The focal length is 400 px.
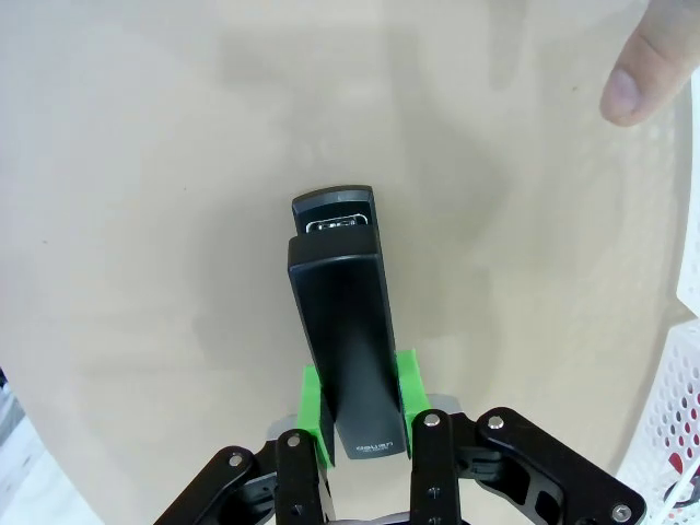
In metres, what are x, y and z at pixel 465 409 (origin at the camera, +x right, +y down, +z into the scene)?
(0.064, 0.079, 0.205)

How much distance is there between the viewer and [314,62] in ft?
0.46

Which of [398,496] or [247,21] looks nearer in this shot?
[247,21]

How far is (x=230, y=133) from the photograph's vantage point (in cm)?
14.8

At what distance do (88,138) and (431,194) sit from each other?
0.15 meters

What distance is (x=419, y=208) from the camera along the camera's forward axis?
163 millimetres

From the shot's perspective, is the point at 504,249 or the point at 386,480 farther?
the point at 386,480

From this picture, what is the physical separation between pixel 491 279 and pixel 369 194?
2.85 inches

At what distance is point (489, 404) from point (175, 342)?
6.73 inches

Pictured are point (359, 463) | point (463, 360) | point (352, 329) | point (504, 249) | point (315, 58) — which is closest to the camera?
point (352, 329)

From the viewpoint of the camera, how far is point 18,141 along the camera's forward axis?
0.14 metres

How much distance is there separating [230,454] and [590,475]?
0.10m

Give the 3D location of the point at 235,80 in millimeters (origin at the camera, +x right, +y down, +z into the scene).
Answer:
(-45, -74, 140)

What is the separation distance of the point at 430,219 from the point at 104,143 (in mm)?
147

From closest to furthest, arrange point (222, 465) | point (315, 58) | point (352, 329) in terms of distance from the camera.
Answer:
point (222, 465)
point (352, 329)
point (315, 58)

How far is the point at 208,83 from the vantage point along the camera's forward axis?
5.50 inches

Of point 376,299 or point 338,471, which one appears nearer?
point 376,299

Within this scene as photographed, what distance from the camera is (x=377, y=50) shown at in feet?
0.46

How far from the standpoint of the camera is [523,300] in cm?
18.2

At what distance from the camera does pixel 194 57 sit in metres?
0.14

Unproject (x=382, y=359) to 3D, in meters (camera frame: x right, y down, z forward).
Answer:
(0.010, 0.029, 0.124)

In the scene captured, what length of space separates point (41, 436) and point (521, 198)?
0.34 metres

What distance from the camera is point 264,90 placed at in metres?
0.14
